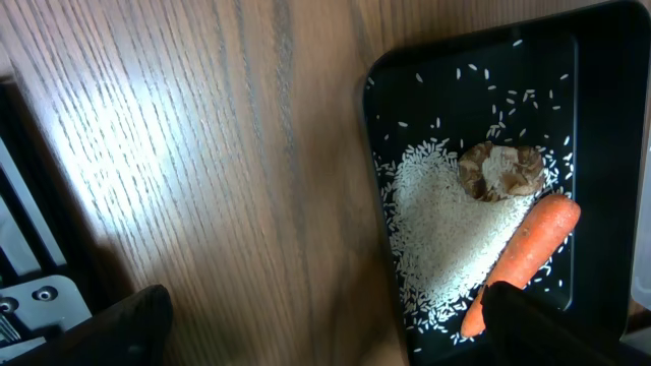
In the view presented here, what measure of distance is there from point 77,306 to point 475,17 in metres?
0.300

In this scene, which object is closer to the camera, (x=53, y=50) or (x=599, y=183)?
(x=53, y=50)

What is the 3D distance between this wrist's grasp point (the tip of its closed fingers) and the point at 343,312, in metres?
0.175

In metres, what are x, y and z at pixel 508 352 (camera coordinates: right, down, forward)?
(0.046, 0.043, 0.083)

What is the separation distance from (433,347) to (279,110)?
0.770ft

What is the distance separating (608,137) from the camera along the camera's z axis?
23.2cm

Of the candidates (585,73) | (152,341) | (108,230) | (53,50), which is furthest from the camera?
(585,73)

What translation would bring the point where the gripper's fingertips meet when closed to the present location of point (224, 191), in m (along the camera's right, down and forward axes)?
(-0.066, -0.029, 0.118)

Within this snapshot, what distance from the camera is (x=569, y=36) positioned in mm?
228

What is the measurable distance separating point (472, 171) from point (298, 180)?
117 millimetres

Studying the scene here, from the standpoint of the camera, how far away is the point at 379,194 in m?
0.232

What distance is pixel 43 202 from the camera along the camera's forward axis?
180 mm

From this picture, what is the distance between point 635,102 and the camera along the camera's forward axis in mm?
211

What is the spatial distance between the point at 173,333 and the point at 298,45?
21.4 centimetres

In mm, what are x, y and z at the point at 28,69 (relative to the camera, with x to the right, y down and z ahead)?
(-159, -61, 174)

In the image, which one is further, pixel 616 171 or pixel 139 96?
pixel 616 171

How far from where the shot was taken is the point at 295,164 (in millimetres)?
218

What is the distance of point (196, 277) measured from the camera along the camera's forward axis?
225mm

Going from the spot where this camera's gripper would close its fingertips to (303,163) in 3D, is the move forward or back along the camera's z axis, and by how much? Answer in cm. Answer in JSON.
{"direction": "forward", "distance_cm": 12.3}

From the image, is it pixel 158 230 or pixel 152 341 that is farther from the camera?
pixel 158 230

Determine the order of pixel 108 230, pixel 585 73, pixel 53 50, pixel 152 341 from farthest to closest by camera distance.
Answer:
pixel 585 73 > pixel 108 230 > pixel 53 50 > pixel 152 341

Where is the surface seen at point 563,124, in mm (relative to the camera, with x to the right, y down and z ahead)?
(178, -45, 247)

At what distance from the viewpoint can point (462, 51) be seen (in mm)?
216

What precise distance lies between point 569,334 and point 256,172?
17.9cm

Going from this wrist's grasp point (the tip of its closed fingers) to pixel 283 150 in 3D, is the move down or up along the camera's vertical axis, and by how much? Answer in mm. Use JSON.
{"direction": "up", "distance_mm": 55}

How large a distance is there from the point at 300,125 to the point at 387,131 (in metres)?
0.057

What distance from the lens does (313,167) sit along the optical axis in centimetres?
22.1
